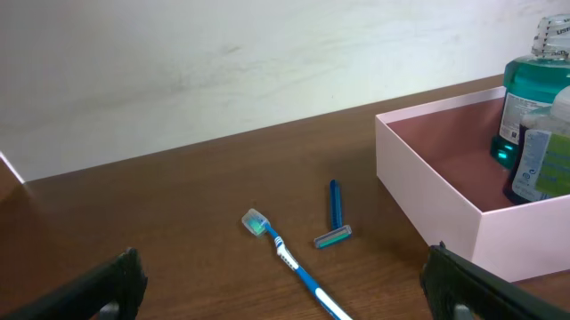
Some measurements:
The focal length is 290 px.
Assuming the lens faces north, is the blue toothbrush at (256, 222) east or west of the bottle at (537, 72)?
West

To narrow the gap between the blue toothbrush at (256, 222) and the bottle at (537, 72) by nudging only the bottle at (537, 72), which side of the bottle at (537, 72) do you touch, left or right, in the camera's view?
Right

